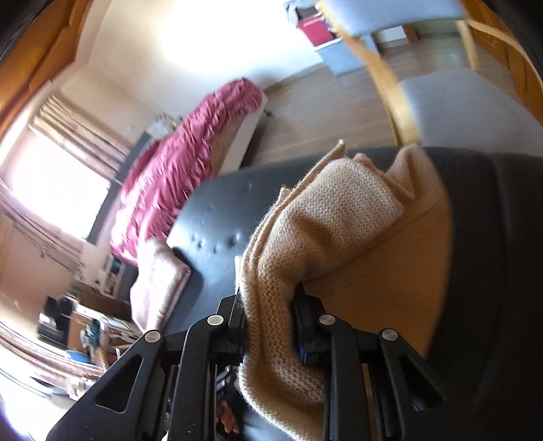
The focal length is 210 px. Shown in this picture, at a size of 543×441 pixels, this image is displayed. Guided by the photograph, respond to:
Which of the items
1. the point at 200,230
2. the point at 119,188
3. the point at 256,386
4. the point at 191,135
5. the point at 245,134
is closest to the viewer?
the point at 256,386

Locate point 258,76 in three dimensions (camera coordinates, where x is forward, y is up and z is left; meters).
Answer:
(2.019, 1.763, 0.112)

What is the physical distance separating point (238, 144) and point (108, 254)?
206.4 centimetres

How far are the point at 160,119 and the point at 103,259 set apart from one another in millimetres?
2185

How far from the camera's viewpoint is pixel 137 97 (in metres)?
2.35

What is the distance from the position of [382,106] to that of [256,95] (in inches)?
41.87

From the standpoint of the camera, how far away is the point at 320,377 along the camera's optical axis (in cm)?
6.5

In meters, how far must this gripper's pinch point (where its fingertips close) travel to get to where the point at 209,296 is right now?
0.33

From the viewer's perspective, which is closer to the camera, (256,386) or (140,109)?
(256,386)

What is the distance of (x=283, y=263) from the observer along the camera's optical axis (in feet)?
0.31

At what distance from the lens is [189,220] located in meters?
0.64

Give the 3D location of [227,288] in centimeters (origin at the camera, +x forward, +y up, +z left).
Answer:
(39.1, -12.4, 7.9)

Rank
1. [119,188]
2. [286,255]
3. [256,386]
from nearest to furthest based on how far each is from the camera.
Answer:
1. [256,386]
2. [286,255]
3. [119,188]

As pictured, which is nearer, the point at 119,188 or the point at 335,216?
the point at 335,216

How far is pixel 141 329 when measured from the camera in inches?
18.12

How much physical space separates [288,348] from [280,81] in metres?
2.63

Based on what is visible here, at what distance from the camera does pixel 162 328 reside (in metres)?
0.46

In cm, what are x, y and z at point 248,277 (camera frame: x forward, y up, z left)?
(9.3, -2.4, 0.9)

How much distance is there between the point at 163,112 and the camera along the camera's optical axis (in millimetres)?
2663

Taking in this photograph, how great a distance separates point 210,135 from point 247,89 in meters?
0.68

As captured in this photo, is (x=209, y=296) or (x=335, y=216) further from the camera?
(x=209, y=296)

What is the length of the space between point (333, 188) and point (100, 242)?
2783 millimetres

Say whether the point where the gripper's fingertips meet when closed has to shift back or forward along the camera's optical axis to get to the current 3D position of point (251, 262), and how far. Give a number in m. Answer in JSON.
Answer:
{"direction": "back", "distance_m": 0.031}

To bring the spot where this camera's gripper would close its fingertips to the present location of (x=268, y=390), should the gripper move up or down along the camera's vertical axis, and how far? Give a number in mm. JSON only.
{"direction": "down", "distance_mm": 32}

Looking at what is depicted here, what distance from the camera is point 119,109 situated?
216.6cm

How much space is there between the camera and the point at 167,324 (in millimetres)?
471

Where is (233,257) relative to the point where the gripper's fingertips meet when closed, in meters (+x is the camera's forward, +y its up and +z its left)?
(0.289, -0.030, 0.070)
